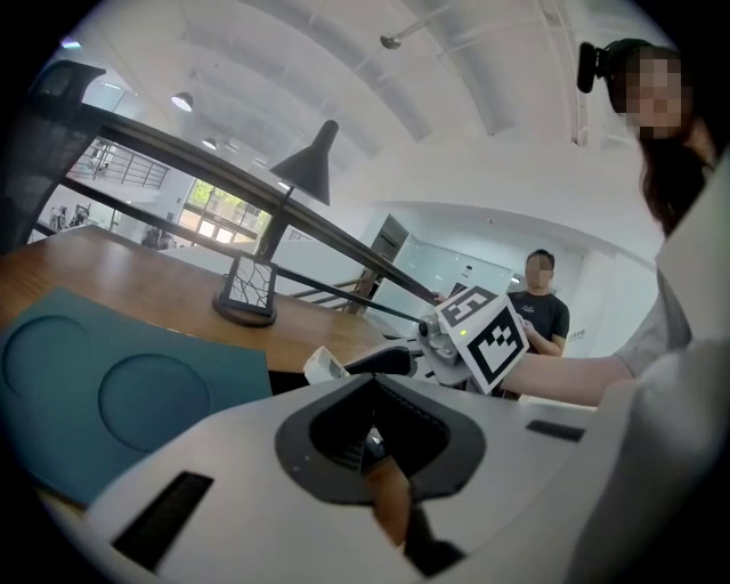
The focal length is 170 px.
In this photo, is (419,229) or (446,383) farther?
(419,229)

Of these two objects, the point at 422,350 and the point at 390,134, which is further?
the point at 390,134

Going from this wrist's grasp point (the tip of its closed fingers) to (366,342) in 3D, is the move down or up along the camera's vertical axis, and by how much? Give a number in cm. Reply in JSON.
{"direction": "down", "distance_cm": 10.8}

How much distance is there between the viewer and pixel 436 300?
1.252 m

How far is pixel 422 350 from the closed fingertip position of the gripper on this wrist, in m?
0.084

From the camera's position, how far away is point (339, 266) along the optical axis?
248.6 cm

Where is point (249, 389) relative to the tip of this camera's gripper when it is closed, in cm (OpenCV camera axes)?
(-10.8, 3.0, 0.8)

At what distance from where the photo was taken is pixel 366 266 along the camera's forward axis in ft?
2.555

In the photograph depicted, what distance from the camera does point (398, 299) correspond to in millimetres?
3701

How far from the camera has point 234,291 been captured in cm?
30.9

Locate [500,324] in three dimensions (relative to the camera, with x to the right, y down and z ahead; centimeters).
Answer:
(10.6, 2.7, 11.7)

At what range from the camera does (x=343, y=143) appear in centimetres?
326.5

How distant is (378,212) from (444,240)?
159.3 centimetres

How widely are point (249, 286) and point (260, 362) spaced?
0.259 m

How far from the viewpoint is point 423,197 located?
216.3 centimetres

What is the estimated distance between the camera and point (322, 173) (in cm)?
31.3

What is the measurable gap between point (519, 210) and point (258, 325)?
6.941 feet

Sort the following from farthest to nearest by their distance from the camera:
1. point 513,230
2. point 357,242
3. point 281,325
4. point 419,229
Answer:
1. point 419,229
2. point 513,230
3. point 357,242
4. point 281,325

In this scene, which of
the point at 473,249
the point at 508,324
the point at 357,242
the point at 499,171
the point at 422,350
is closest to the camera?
the point at 508,324

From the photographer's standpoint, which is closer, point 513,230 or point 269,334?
point 269,334

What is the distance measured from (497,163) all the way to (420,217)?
212.6 centimetres

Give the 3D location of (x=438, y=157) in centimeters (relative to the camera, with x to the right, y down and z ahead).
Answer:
(108.4, -204.6, 214.5)

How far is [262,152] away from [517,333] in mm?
6106

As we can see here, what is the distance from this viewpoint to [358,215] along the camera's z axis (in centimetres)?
338.7

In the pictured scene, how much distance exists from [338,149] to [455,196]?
341.5 centimetres

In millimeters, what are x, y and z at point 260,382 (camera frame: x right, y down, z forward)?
(-97, 83, 131)

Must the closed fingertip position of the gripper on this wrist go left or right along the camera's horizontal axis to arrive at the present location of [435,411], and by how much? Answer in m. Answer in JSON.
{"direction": "right", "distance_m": 0.021}
